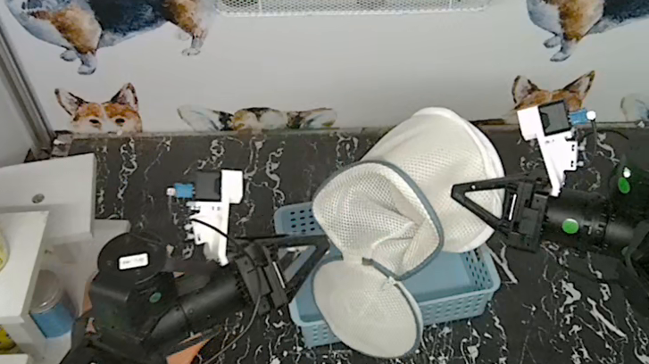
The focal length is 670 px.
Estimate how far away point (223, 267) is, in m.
0.630
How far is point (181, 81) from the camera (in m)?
1.193
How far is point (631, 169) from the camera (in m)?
0.585
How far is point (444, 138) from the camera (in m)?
0.697
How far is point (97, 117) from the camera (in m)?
1.251
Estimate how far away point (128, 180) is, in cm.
117.9
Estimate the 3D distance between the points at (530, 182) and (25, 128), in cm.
94.4
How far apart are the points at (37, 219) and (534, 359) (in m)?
0.695
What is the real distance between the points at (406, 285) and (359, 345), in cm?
14.2
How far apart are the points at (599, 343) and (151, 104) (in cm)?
85.6
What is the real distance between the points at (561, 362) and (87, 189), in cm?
71.8
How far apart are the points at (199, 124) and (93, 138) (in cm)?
19.9
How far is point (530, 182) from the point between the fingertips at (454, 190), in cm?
8.6
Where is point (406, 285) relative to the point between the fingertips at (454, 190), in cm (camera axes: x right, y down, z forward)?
-4.5, 11.1, 6.1
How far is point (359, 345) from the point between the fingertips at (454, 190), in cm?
27.4
